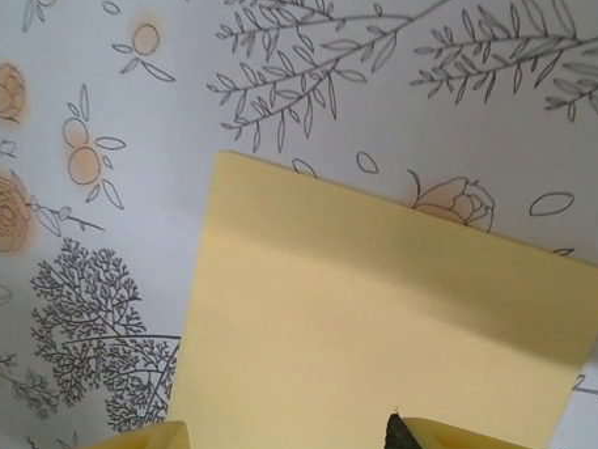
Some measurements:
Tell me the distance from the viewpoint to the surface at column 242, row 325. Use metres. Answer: 0.139 metres
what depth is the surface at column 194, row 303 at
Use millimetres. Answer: 144 millimetres
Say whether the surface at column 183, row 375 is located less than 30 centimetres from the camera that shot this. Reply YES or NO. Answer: YES
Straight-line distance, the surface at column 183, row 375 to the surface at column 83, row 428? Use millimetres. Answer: 52 millimetres
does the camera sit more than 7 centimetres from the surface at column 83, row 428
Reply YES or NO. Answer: YES
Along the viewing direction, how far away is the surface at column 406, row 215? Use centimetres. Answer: 11.8 centimetres
